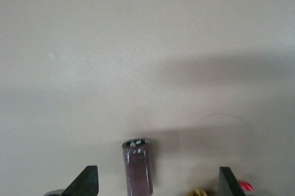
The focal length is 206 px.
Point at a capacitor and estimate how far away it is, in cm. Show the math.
Pixel: (138, 169)
Opposite edges: (125, 170), (151, 167)
Size in pixels = √((151 − 125)² + (170 − 167)²) = 26 px
Physical size ≈ 2.8 cm
Depth = focal length × physical size / size in pixels = 206 × 2.8 / 26 = 22.2 cm
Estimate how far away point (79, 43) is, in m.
0.227
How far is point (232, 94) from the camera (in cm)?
22.3
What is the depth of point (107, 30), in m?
0.222
